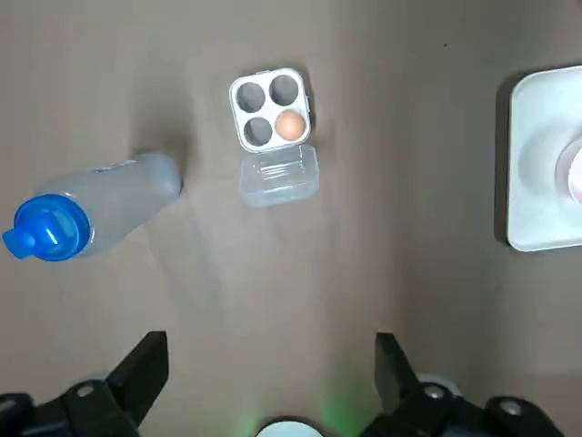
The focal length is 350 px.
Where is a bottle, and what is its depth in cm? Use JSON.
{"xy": [84, 211], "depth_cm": 33.0}
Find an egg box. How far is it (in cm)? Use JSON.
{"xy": [264, 95], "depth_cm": 49.2}
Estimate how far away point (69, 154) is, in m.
0.544
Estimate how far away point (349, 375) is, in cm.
64.9
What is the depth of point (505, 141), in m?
0.518
